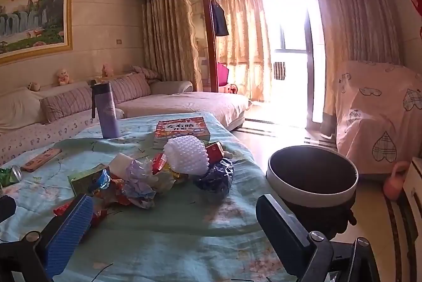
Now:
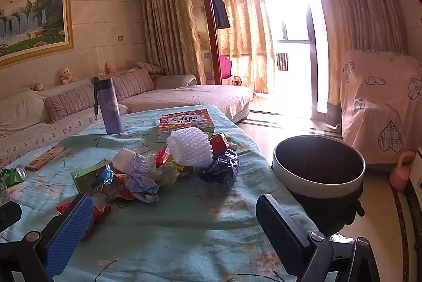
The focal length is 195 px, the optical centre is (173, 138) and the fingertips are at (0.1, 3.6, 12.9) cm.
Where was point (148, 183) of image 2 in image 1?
[144, 189]
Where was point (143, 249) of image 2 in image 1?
[138, 254]
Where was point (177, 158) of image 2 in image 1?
[174, 165]
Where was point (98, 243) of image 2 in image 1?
[94, 246]
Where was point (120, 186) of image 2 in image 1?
[116, 191]
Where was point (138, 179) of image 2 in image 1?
[135, 185]
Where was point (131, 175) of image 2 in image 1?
[128, 180]
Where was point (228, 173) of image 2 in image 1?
[223, 181]
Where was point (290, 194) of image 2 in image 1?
[284, 203]
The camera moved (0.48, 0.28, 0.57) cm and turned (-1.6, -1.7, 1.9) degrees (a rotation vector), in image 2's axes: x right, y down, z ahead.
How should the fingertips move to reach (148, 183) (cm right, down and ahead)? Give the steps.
In image 1: (144, 189)
Lens distortion: small
Without the rotation = (144, 189) rotated by (1.6, 1.7, -1.9) degrees = (152, 184)
Parallax in x = 152 - 148 = 4 px, too small to triangulate
Depth by eye ≈ 27.9 cm
Right of the camera ≈ -3.7 cm
Down from the camera ≈ 6.6 cm
From the fingertips = (right, down, depth) - fingertips = (-3.7, 6.6, 27.9) - (0.1, 3.6, 12.9) = (-3.8, 3.0, 15.0) cm
Between the fingers? no
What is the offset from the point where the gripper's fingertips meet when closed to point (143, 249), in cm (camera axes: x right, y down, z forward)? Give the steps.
In image 1: (138, 254)
Lens distortion: too large to triangulate
Depth by eye ≈ 21.2 cm
Right of the camera ≈ -3.7 cm
Down from the camera ≈ 13.8 cm
From the fingertips = (right, down, depth) - fingertips = (-3.7, 13.8, 21.2) - (0.1, 3.6, 12.9) = (-3.8, 10.2, 8.3) cm
Between the fingers? no
